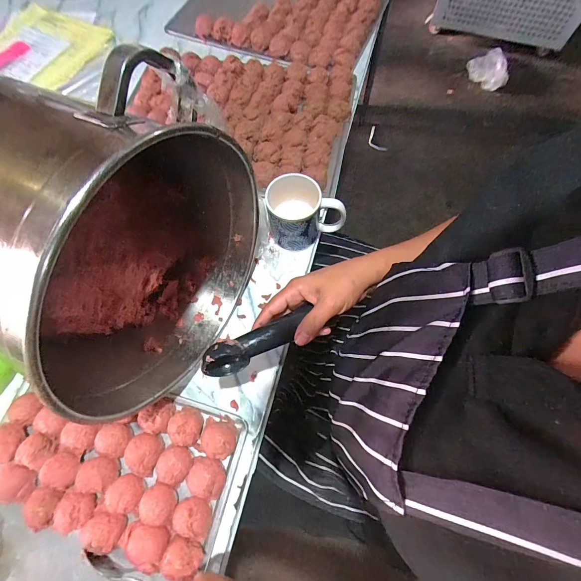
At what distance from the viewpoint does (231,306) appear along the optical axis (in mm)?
475

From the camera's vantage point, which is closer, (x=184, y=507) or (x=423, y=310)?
(x=423, y=310)

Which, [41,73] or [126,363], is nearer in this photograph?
[126,363]

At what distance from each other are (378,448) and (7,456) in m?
0.481

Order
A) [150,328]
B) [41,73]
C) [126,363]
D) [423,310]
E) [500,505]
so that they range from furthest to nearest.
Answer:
[41,73] → [150,328] → [126,363] → [423,310] → [500,505]

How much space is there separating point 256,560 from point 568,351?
499 mm

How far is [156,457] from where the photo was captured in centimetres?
39.8

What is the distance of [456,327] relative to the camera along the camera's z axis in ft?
0.663

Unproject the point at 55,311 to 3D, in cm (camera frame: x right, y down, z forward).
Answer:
(-27.4, 2.5, 36.9)

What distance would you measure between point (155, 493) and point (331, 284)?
0.324m

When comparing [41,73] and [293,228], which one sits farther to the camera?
[41,73]

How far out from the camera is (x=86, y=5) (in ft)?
2.669

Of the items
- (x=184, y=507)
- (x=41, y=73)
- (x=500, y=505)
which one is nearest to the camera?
(x=500, y=505)

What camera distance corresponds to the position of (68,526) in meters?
0.371

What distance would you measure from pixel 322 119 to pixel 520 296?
50.7cm

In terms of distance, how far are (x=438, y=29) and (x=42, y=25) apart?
1.803 meters

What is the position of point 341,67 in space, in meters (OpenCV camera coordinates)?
(0.102, -0.447, 0.634)

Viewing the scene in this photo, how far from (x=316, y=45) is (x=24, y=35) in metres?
0.705

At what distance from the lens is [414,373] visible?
0.214 metres

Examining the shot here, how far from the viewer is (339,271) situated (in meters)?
0.342

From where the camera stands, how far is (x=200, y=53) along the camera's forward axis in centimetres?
70.9

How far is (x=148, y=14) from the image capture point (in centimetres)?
77.6

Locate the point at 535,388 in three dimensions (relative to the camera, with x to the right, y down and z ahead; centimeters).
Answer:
(12.4, 4.9, 15.9)
